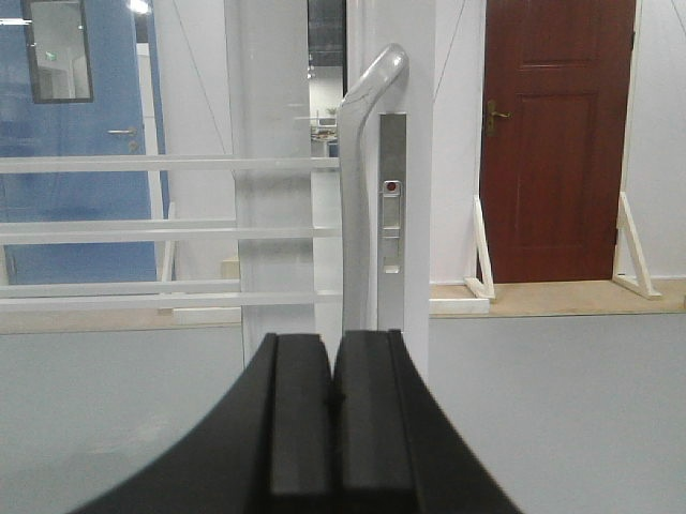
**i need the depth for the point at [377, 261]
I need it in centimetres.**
51.9 cm

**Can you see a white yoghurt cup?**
no

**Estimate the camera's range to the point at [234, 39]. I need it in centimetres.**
52.2 cm

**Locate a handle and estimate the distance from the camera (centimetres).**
[360, 162], 48.4 cm

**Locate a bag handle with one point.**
no bag handle in view

